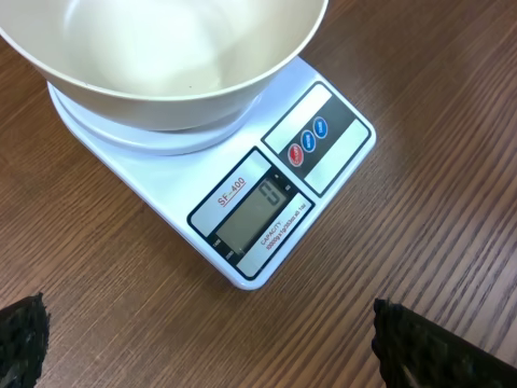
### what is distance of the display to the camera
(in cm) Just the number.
21.6

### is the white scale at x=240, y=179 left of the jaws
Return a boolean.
false

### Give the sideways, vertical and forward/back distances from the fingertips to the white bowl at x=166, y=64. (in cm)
left 3.2, up 5.0, forward 16.0

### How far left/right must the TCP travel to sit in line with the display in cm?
right 1.2

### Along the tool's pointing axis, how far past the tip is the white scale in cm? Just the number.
13.4

